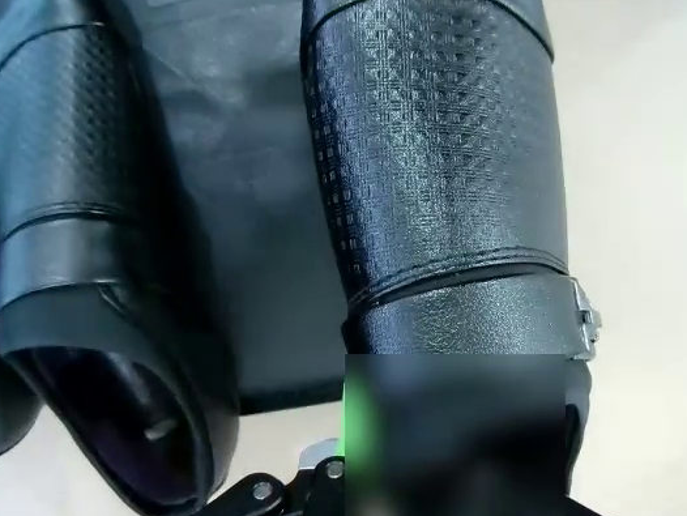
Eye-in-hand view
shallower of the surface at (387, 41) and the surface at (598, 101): surface at (387, 41)
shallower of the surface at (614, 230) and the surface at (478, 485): surface at (478, 485)
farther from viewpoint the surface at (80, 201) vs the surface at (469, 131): surface at (80, 201)
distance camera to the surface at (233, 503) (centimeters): 9.8
